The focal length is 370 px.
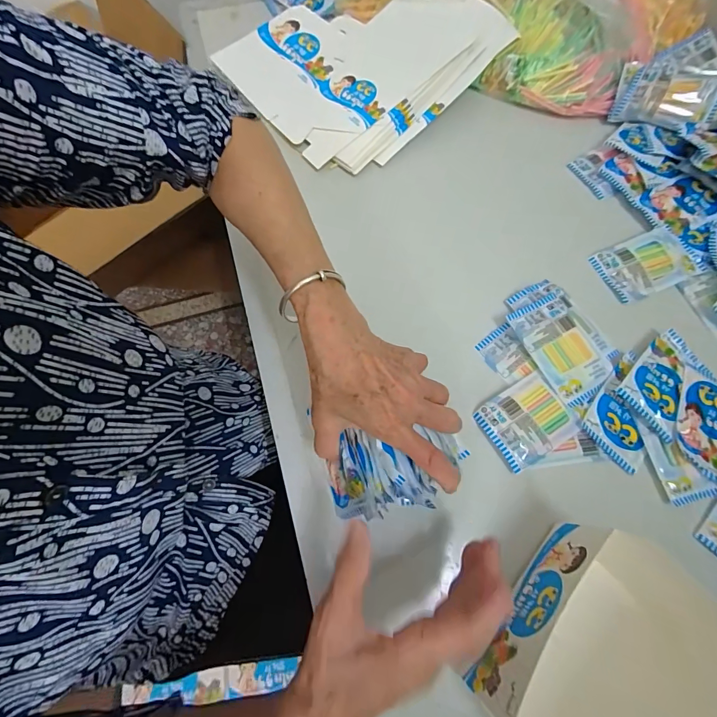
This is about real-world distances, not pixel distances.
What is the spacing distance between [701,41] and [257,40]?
0.58m

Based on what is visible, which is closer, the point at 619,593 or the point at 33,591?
the point at 33,591

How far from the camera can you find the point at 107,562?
0.23 meters

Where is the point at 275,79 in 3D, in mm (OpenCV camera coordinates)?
(-114, -379, 482)

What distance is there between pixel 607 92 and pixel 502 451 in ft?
1.63

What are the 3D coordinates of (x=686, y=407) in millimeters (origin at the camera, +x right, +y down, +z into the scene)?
(303, 44, 359)

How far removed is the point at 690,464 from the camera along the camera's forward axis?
347 mm

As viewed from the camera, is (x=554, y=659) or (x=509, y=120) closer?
(x=554, y=659)

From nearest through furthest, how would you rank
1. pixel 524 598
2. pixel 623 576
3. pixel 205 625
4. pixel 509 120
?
pixel 524 598, pixel 623 576, pixel 205 625, pixel 509 120

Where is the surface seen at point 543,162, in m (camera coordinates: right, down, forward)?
(0.274, -0.293, 0.550)

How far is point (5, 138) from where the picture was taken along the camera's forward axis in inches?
6.60

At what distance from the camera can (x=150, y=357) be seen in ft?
0.89

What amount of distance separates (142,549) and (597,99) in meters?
0.70

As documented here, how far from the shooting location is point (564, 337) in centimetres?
37.2

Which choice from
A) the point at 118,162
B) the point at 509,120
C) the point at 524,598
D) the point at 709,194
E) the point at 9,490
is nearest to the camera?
the point at 9,490

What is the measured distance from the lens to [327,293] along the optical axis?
0.26m

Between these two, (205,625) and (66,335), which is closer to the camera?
(66,335)

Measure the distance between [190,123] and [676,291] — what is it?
0.51 m

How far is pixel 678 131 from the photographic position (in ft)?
1.51

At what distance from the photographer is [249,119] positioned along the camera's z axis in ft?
0.88

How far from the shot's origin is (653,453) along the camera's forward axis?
35.2 centimetres

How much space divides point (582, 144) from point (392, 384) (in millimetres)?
491

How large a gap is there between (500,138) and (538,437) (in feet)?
1.47
